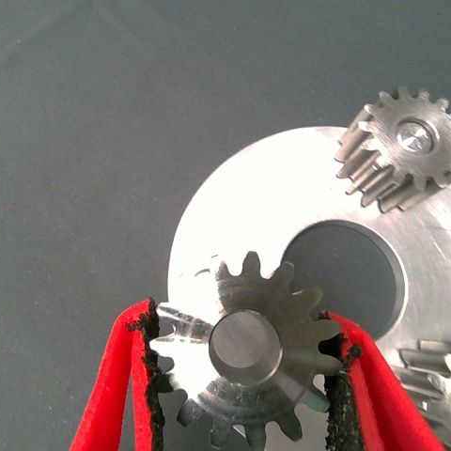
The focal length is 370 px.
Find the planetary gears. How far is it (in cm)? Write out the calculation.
Pixel: (251, 353)
Opposite edges: (216, 260), (277, 423)
Size in pixels = √((277 − 216)² + (423 − 260)²) = 174 px
Physical size ≈ 3.6 cm
Depth = focal length × physical size / size in pixels = 370 × 3.6 / 174 = 7.7 cm
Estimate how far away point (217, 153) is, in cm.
16.2
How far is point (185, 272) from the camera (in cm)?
14.1
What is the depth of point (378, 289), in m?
0.15
